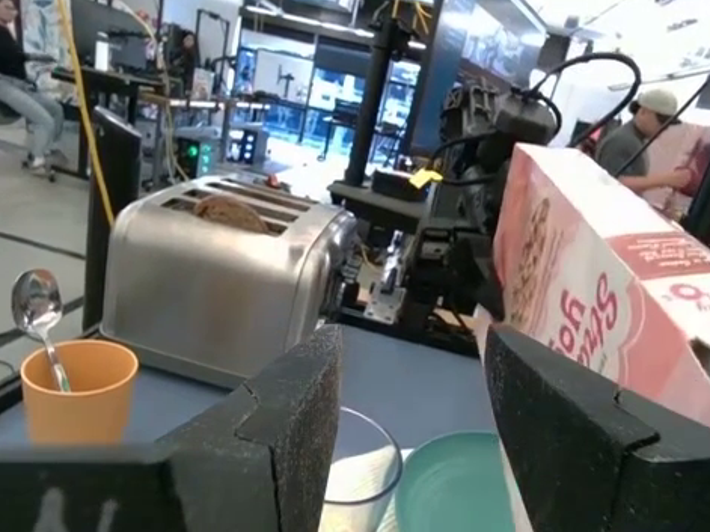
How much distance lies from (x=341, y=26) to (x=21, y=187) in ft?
10.533

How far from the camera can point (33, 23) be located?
15.058 ft

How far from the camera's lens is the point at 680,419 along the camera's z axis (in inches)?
2.46

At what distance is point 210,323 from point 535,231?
1.220 ft

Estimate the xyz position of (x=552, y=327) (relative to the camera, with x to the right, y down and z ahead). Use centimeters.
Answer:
(10.9, 3.4, 26.5)

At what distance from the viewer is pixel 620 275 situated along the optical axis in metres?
0.195

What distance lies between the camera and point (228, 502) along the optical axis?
44mm

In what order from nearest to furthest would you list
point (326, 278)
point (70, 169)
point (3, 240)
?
point (326, 278) → point (3, 240) → point (70, 169)

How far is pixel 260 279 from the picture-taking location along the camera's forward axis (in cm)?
52.1

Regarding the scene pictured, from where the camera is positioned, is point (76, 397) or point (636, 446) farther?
point (76, 397)

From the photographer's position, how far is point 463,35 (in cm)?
102.4

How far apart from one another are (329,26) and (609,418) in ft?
17.359

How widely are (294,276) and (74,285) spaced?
9.011 feet

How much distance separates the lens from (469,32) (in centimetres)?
104.2

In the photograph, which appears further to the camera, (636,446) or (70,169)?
(70,169)

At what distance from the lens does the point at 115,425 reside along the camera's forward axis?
393 millimetres

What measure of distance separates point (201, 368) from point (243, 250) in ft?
0.494

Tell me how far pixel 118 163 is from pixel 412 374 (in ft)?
3.942

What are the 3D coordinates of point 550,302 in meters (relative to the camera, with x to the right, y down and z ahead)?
(0.111, 0.020, 0.271)

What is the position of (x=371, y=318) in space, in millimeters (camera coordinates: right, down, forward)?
(28, 88, 816)

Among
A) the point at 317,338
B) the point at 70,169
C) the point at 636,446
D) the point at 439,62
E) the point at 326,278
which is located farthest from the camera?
the point at 70,169

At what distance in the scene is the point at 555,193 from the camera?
288mm

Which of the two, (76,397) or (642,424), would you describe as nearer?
(642,424)
